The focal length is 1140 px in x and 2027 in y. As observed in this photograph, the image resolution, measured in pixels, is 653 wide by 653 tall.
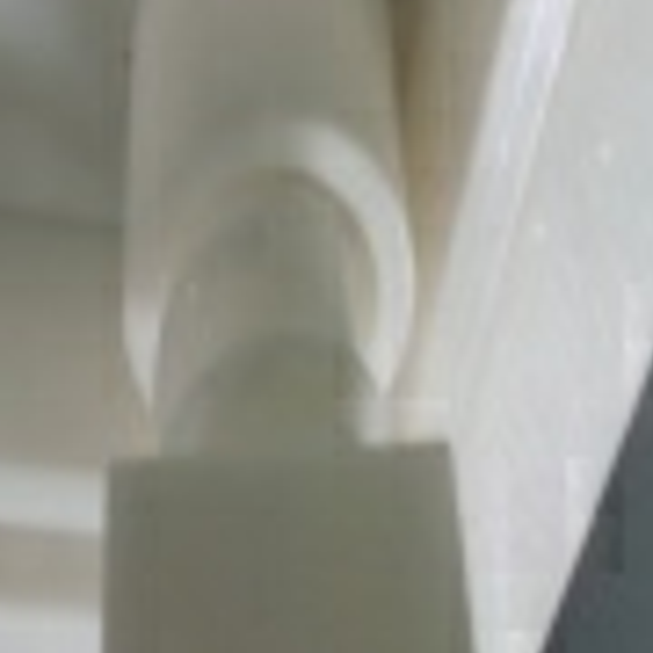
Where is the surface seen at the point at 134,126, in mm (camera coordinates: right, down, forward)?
(-21, -12, 123)

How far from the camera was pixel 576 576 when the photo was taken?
0.663 feet

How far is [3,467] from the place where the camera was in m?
0.127

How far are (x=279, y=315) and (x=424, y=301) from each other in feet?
0.152

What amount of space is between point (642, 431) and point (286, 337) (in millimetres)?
115

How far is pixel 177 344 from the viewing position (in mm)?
92

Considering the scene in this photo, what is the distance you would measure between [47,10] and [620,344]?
0.224ft

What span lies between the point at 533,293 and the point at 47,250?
2.30 inches

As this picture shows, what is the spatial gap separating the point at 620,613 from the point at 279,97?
12.3 centimetres

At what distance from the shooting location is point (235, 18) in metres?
0.117

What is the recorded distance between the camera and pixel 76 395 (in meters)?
0.132

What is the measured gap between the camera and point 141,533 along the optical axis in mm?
79

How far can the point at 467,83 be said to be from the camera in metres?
0.120

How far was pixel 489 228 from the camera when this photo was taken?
4.86 inches

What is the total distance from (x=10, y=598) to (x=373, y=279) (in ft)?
0.180

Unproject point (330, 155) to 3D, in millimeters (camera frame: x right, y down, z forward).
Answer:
(0, -9, 104)

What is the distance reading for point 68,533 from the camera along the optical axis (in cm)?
13.6

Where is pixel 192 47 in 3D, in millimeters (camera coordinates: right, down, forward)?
(-14, -16, 117)
